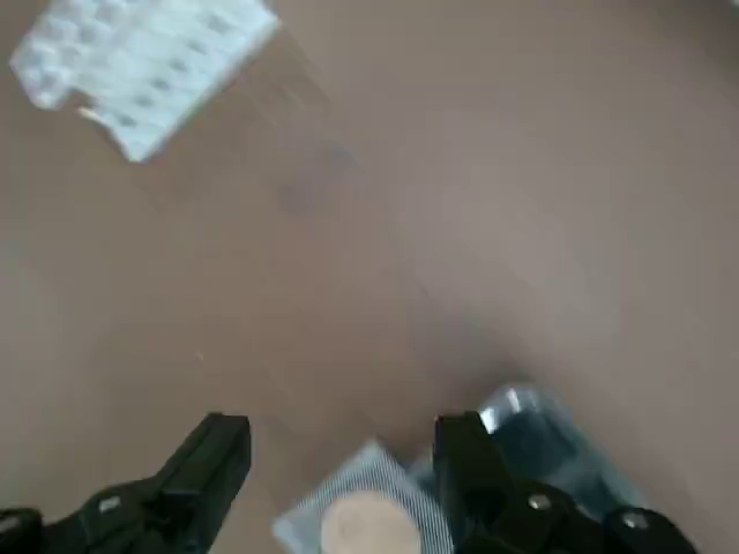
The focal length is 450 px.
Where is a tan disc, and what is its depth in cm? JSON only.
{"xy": [363, 524], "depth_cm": 36.0}
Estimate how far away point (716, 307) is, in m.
0.319
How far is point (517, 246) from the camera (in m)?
0.366
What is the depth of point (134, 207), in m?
0.500
